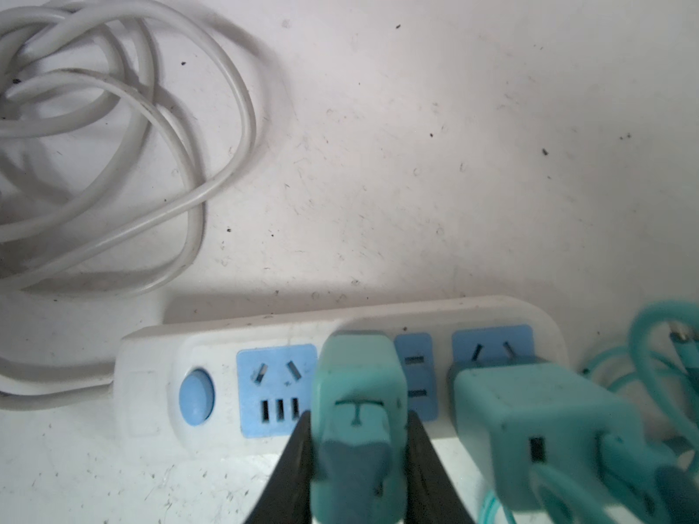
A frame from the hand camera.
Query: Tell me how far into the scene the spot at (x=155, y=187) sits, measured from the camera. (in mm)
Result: The depth is 155 mm.
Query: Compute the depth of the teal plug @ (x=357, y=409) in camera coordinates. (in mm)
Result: That's 77 mm.
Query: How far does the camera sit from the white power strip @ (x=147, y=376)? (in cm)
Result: Estimated at 12.4 cm.
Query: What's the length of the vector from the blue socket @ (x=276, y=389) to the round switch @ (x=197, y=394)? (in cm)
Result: roughly 3.2 cm
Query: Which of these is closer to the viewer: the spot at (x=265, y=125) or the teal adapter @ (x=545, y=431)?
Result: The teal adapter @ (x=545, y=431) sits closer.
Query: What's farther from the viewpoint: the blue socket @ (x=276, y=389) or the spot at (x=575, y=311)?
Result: The spot at (x=575, y=311) sits farther back.
